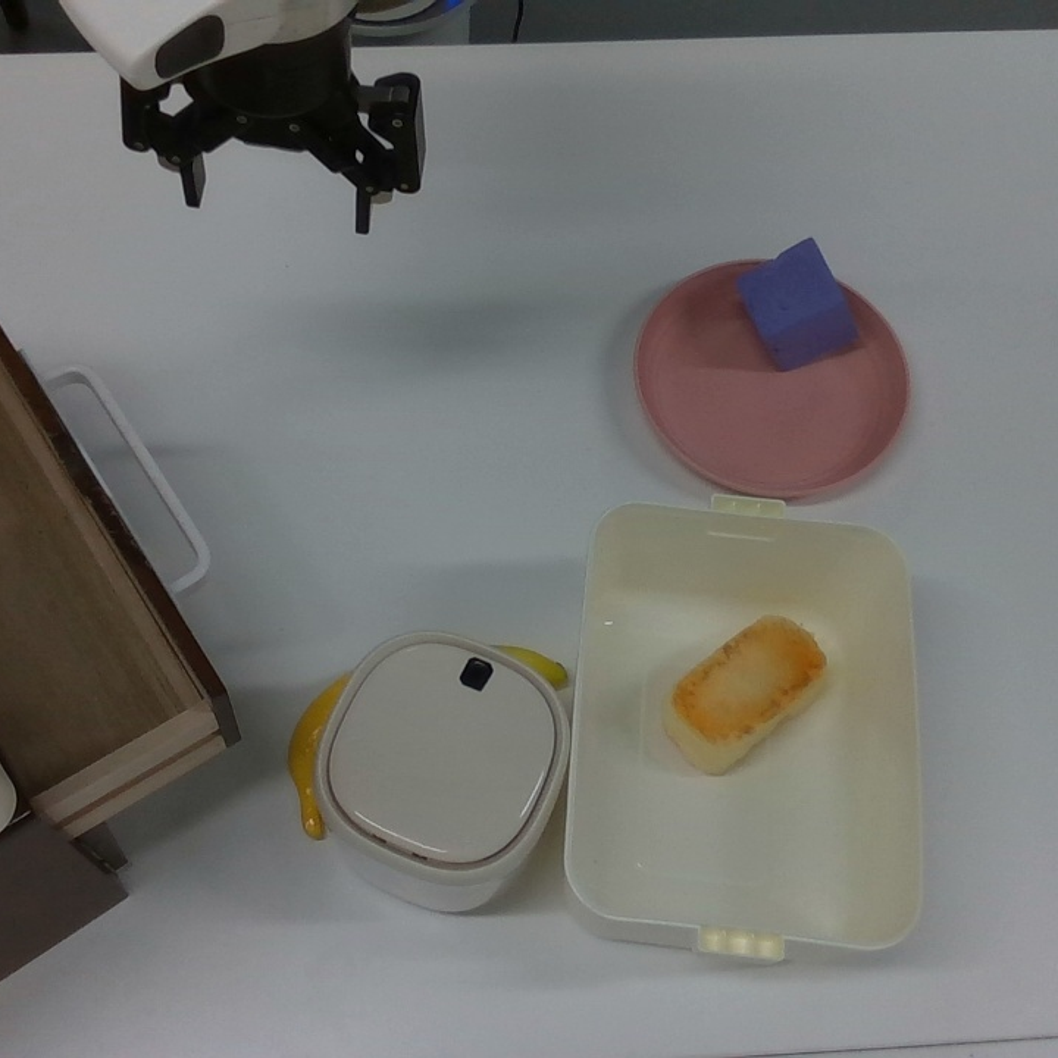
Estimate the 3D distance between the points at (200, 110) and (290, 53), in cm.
11.0
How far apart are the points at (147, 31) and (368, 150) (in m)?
0.185
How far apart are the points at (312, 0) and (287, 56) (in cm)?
3.7
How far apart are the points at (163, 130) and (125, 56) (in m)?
0.161
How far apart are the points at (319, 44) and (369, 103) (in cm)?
6.3
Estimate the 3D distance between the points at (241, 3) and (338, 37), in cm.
7.1
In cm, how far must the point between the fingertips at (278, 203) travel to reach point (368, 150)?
6.7
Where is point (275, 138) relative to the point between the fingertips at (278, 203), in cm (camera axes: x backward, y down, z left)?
6.7, -1.6, -0.9
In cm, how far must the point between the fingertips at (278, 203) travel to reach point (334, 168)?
7.1
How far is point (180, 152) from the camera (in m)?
0.667
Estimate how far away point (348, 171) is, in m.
0.665
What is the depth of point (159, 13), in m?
0.508
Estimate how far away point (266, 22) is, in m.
0.529
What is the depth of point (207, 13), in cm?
51.4
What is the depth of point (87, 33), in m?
0.516
